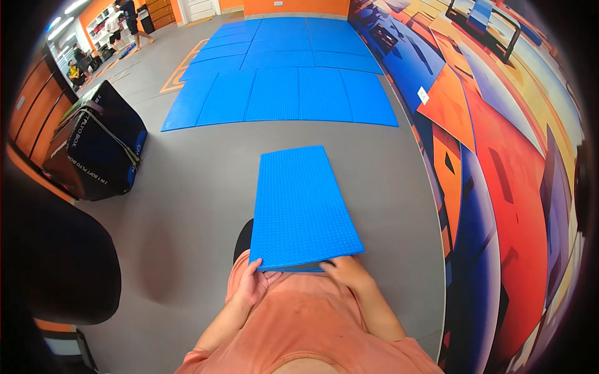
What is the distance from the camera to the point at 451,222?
76.5cm

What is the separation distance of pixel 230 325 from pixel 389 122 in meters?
1.348

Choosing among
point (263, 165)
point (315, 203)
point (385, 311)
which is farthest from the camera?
point (263, 165)

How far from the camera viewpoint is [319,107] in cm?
117.8

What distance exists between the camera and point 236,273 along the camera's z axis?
0.557 meters

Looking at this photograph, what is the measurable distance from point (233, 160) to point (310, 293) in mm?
847

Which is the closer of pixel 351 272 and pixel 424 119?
pixel 351 272

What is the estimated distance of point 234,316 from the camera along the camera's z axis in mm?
388

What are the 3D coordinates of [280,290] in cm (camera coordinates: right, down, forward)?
(-4.6, 27.6, 46.5)

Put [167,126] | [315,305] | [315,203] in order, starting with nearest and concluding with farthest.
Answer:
1. [315,305]
2. [315,203]
3. [167,126]

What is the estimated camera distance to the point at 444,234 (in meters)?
0.827

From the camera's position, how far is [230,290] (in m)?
0.537

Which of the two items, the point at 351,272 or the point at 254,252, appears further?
the point at 254,252

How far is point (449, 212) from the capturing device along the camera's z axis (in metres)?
0.788

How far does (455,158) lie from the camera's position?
0.734 m

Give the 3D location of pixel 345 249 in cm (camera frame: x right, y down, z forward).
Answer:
(13.7, 17.3, 50.9)

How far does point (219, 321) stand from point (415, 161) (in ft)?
4.058

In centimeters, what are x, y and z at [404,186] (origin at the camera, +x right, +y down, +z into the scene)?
(56.0, -1.1, 89.5)

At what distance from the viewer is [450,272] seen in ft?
2.367

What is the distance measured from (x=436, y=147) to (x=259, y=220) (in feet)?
3.429

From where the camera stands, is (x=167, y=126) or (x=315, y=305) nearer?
(x=315, y=305)

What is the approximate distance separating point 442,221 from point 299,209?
33.42 inches

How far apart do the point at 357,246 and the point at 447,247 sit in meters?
0.722
